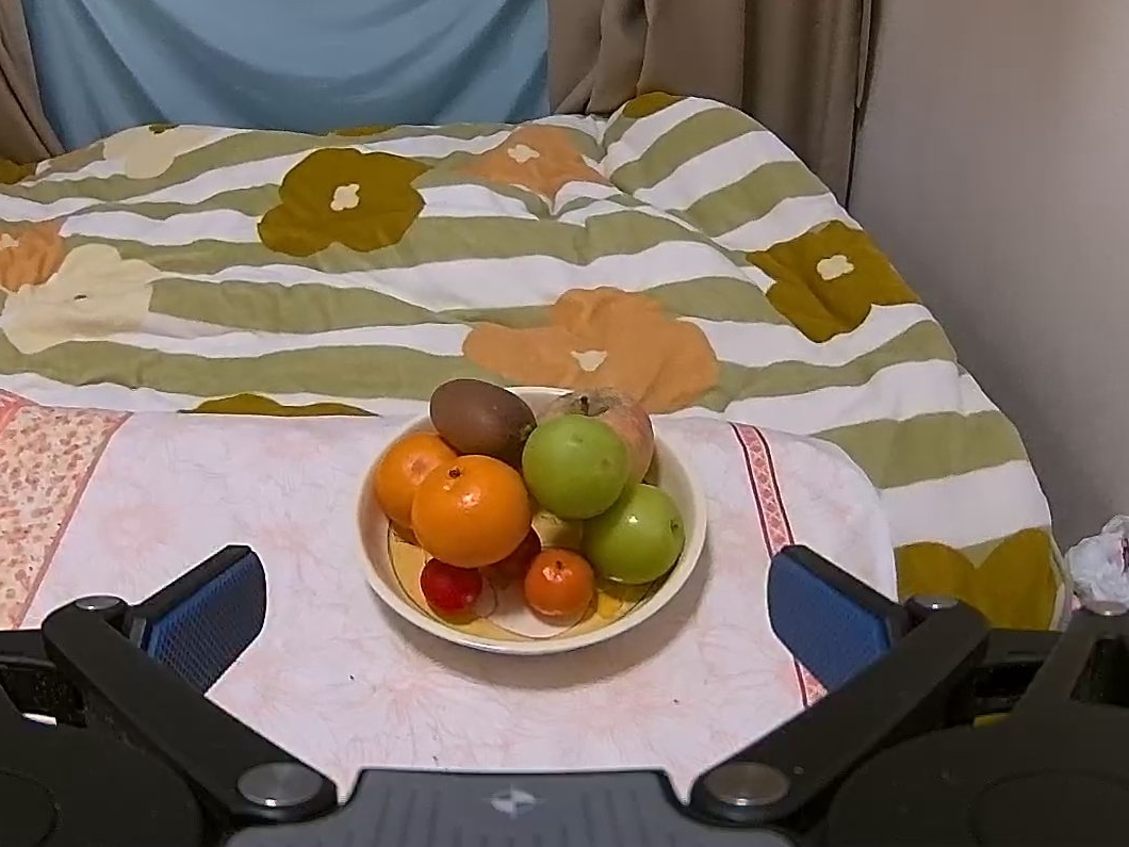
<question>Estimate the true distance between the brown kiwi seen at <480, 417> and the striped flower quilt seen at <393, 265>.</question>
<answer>Approx. 61.6 centimetres</answer>
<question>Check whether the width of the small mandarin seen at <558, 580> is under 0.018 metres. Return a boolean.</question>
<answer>False</answer>
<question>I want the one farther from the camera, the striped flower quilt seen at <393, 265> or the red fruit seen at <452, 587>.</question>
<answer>The striped flower quilt</answer>
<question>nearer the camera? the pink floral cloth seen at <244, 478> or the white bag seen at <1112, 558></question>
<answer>The pink floral cloth</answer>
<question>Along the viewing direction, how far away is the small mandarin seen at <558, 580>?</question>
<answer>Approx. 39.3 centimetres</answer>
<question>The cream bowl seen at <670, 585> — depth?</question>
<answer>Approx. 38.5 centimetres</answer>
